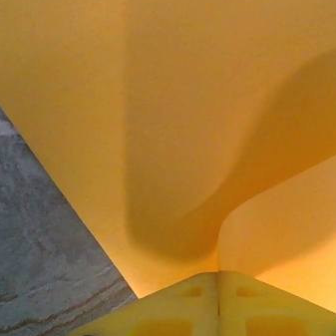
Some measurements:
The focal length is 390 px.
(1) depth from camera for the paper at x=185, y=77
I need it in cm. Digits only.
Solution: 9
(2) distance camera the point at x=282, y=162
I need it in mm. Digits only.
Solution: 101
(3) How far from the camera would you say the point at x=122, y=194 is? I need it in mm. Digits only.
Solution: 94
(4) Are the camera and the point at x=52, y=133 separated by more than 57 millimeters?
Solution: yes
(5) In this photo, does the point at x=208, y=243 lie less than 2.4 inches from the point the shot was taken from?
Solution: no
